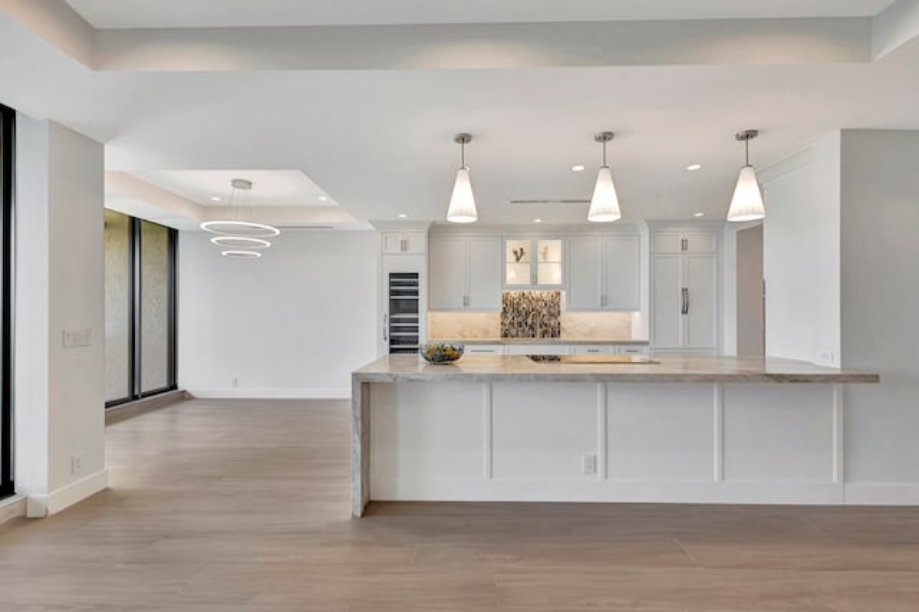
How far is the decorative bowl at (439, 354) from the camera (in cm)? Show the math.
Opposite edges: (419, 352), (464, 352)
Actual span ≈ 30.6 cm
Apparent span = 464 − 419 = 45 px
Focal length ≈ 520 px
Depth = focal length × actual span / apparent span = 520 × 30.6 / 45 = 353.6 cm
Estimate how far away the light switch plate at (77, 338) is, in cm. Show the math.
Opposite edges: (62, 338), (92, 337)
Actual span ≈ 19.8 cm
Apparent span = √((92 − 62)² + (338 − 337)²) = 30 px
Depth = focal length × actual span / apparent span = 520 × 19.8 / 30 = 343.2 cm
